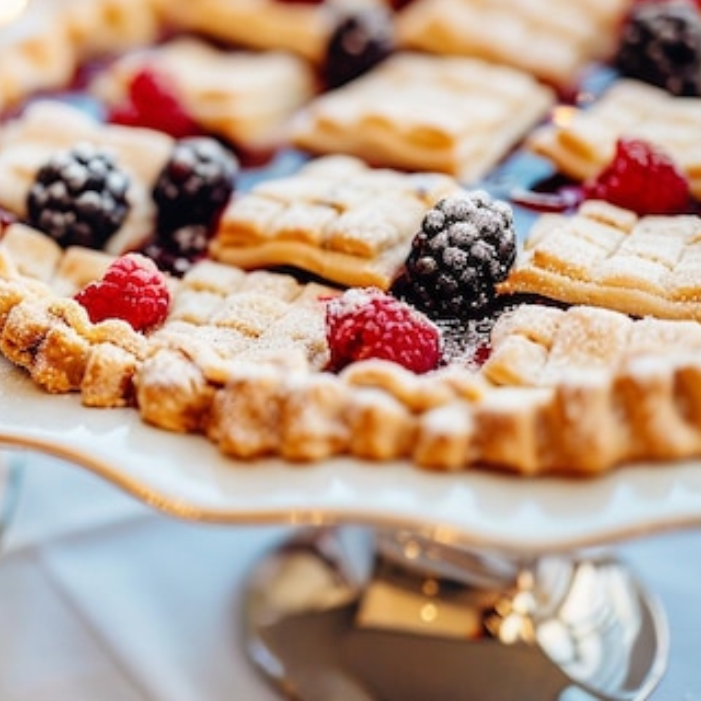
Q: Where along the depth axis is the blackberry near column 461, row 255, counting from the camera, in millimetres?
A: 431 mm.
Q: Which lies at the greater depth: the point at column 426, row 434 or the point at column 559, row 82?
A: The point at column 559, row 82.
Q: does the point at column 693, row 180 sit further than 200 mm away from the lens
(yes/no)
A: Yes.
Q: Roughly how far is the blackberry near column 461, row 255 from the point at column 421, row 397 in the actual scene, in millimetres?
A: 38 mm.
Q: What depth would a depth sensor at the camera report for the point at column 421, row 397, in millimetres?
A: 404 mm.
